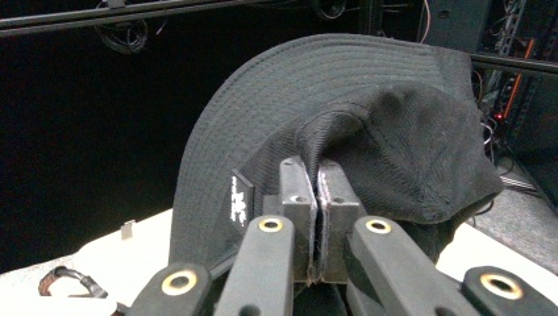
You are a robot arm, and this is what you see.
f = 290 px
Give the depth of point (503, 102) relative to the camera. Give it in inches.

62.0

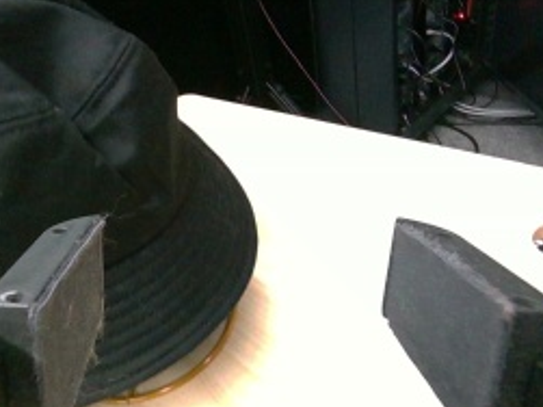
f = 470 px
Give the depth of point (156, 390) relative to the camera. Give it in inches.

12.6

